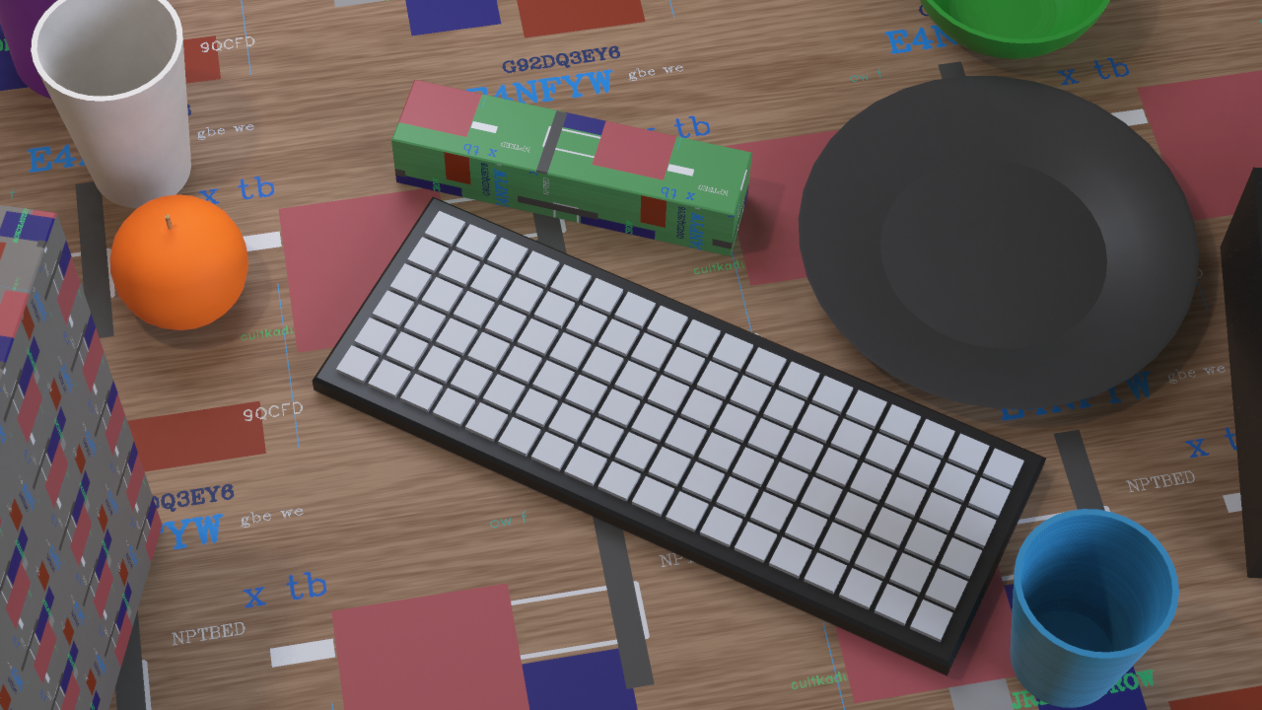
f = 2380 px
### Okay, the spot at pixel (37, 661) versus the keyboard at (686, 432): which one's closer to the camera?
The spot at pixel (37, 661).

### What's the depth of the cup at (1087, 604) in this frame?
About 117 centimeters.

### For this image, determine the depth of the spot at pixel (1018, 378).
About 124 centimeters.

